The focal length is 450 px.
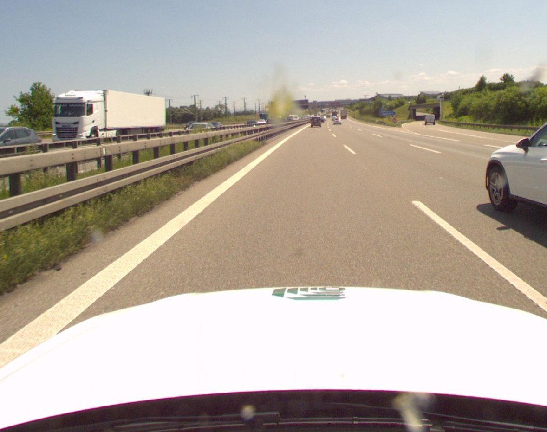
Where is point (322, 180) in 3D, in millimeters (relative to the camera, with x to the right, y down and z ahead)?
(1244, -884, 11230)

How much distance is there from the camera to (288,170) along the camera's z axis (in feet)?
44.2

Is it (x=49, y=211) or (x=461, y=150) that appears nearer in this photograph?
(x=49, y=211)

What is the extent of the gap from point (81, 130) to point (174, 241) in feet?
99.9

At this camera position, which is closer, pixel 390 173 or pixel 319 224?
pixel 319 224

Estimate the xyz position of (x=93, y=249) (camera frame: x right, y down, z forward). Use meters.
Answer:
(-2.11, 0.35, 5.69)

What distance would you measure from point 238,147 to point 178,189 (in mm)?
8326

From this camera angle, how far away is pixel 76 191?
6.51m

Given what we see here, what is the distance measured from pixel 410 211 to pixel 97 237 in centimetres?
468

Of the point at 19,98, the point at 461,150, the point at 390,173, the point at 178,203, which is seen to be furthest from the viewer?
the point at 19,98

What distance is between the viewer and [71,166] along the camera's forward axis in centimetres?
704

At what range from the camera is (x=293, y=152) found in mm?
20554

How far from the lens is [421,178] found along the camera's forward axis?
36.8 ft

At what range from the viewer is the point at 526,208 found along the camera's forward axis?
623 cm

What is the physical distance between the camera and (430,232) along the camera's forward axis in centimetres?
608

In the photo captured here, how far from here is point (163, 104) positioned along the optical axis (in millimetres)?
46480

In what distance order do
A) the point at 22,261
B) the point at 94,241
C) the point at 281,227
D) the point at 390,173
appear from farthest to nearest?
the point at 390,173 → the point at 281,227 → the point at 94,241 → the point at 22,261

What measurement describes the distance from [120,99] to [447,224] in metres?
34.9

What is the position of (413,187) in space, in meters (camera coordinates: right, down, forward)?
(3.07, -0.62, 9.81)

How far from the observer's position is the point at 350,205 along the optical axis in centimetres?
802

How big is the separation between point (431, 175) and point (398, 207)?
4587mm

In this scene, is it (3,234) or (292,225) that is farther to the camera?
(292,225)

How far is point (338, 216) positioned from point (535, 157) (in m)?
2.94
